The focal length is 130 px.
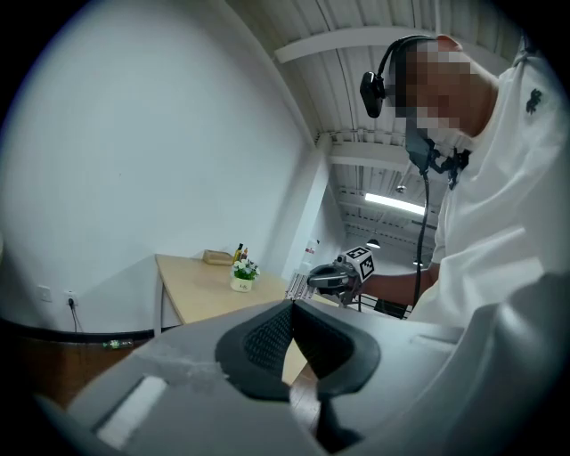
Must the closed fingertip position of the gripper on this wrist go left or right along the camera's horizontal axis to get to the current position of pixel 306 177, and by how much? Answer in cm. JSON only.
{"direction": "right", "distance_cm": 25.9}

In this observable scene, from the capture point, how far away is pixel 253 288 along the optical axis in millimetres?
832

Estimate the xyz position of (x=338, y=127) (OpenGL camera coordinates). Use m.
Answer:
(0.763, 1.518, -1.643)

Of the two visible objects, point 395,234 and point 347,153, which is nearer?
point 347,153

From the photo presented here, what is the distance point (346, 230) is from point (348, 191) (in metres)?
1.85

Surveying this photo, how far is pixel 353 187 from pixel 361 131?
1672 mm

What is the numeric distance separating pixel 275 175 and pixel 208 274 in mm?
1171

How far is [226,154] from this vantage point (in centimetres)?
91.8

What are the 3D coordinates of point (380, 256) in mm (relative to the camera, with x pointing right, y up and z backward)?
(3241, -902, -4094)

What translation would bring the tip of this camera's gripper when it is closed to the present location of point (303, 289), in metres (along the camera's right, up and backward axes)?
(0.034, -0.101, -0.226)

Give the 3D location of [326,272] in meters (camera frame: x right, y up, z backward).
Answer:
(0.115, -0.126, -0.377)

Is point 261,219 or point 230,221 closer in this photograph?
point 230,221

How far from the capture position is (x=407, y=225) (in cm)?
326.7

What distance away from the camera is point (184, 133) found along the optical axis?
2.020ft

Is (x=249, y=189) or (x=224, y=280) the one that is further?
(x=249, y=189)

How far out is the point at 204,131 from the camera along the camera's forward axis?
714 mm

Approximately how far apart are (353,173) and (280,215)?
1.99 metres

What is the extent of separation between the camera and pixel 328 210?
3.25 m

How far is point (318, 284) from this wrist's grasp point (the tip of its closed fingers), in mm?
250

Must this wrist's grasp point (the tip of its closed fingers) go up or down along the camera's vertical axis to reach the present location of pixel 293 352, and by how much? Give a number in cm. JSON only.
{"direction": "down", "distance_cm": 37.7}

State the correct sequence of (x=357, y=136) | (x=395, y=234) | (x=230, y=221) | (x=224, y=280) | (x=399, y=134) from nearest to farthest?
(x=224, y=280) < (x=230, y=221) < (x=399, y=134) < (x=357, y=136) < (x=395, y=234)

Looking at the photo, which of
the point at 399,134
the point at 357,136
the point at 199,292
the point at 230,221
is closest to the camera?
the point at 199,292

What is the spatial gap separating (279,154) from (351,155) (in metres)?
1.14

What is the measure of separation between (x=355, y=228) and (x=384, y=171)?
2658 millimetres

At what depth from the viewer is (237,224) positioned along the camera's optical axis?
1.19 m

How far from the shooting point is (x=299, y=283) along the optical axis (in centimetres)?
33.2

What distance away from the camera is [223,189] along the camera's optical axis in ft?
3.23
